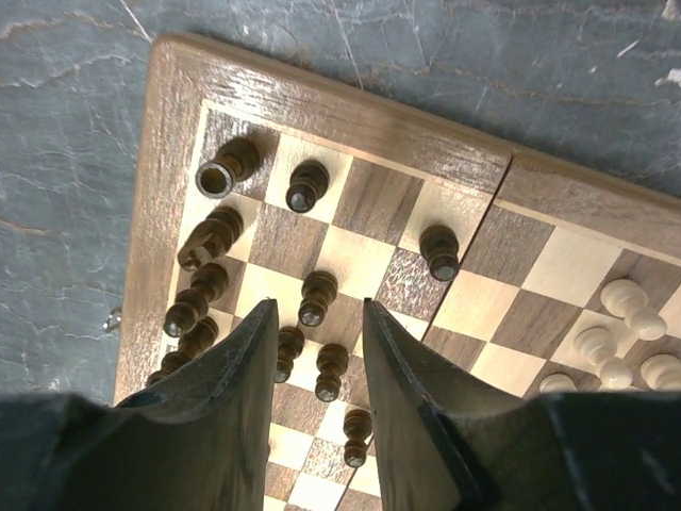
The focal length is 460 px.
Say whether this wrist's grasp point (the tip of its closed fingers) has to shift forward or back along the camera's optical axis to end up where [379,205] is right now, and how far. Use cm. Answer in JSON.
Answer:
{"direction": "forward", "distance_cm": 4.0}

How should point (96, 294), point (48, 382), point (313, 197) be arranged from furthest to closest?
point (48, 382) > point (96, 294) > point (313, 197)

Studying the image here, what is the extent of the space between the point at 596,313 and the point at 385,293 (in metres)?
0.092

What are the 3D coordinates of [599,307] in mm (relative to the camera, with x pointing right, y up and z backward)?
(112, -22, -201)

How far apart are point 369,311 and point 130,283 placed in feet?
0.454

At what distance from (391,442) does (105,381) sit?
25.5 cm

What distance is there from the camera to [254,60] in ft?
0.562

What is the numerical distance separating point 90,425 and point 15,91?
232 mm

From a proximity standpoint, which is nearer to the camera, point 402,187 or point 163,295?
point 402,187

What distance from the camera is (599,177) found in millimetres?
181

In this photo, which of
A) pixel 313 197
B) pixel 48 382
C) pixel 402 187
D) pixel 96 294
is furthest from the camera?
pixel 48 382

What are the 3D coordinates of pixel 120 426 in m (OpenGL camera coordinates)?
(-0.020, -0.015, -0.040)

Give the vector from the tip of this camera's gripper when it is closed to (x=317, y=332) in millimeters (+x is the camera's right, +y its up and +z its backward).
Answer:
(-4, -19, -70)

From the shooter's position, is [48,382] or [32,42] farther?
[48,382]

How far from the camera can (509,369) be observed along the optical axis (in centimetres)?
22.0

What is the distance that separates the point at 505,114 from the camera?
0.636 feet

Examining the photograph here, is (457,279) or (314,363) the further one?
(314,363)

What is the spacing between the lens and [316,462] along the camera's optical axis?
26.0 cm

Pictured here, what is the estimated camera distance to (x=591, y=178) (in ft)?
0.586

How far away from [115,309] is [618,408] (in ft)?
0.812

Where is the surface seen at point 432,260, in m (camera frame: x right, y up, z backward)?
(0.034, -0.002, -0.172)

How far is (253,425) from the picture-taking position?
0.306 ft

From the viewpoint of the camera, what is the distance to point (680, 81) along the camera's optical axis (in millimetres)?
183

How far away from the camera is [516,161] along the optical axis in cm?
17.7

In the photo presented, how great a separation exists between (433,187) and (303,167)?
2.05 inches

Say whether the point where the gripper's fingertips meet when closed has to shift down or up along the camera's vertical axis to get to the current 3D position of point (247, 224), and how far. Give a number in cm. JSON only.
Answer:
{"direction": "up", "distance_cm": 3.1}

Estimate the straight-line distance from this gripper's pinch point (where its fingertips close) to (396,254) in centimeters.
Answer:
6.1
